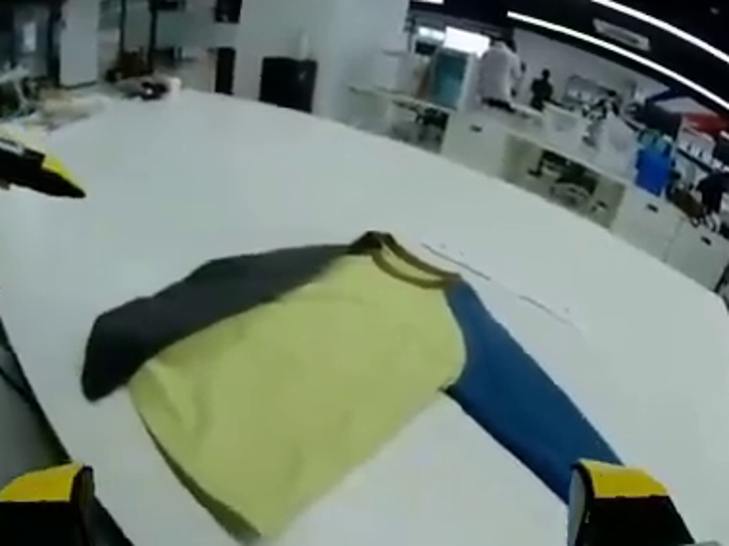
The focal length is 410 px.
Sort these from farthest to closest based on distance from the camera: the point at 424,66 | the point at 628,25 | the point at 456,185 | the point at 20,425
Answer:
the point at 628,25, the point at 424,66, the point at 456,185, the point at 20,425

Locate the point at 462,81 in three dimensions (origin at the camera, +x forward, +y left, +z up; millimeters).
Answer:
(2263, -616, 1175)

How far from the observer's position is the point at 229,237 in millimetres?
582

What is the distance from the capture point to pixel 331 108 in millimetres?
2977

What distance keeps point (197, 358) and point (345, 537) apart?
21.7 cm

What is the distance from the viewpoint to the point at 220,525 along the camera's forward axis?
0.779ft

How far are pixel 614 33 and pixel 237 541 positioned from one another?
6.802 meters

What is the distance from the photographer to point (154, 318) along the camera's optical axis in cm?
37.4

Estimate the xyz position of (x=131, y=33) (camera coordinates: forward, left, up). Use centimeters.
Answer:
(553.6, 405.7, 442.3)

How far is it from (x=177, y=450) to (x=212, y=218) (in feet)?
1.415

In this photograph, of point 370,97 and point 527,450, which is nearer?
point 527,450

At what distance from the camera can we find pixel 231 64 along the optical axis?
10.693 ft

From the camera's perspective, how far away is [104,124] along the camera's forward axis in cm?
108.8

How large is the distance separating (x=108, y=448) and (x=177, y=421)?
66 mm

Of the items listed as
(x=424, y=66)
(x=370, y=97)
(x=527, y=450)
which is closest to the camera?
(x=527, y=450)

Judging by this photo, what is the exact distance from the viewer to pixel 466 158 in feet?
8.063

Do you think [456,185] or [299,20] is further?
[299,20]

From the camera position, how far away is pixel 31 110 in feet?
3.603

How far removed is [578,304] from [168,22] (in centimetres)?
800.6

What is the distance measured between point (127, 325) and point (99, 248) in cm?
22.6

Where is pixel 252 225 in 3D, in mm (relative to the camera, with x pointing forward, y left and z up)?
(626, 175, 76)

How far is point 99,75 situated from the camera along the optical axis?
5585 millimetres

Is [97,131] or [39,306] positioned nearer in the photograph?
[39,306]
